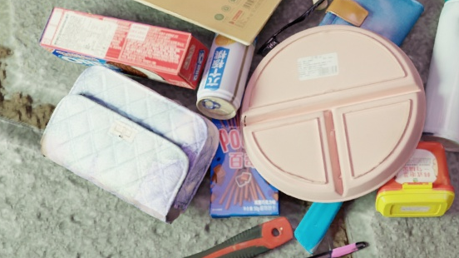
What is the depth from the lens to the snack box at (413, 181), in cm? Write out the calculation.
Edges: (376, 193), (454, 193)
True size across the line of sight ~ 9.5 cm
Apparent size = 454 - 376 = 78 px
Focal length ~ 760 px
Distance = focal length * true size / apparent size = 760 * 9.5 / 78 = 92.6 cm
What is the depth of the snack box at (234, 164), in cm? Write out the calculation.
Edges: (234, 118), (234, 217)
True size across the line of sight ~ 12.2 cm
Apparent size = 217 - 118 = 99 px
Distance = focal length * true size / apparent size = 760 * 12.2 / 99 = 93.7 cm
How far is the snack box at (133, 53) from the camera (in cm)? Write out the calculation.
Edges: (44, 28), (204, 65)
True size across the line of sight ~ 20.4 cm
Apparent size = sqrt((204 - 44)**2 + (65 - 28)**2) = 164 px
Distance = focal length * true size / apparent size = 760 * 20.4 / 164 = 94.5 cm
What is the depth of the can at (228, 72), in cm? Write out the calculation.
Edges: (233, 41), (213, 119)
True size across the line of sight ~ 10.1 cm
Apparent size = sqrt((233 - 213)**2 + (119 - 41)**2) = 81 px
Distance = focal length * true size / apparent size = 760 * 10.1 / 81 = 94.8 cm
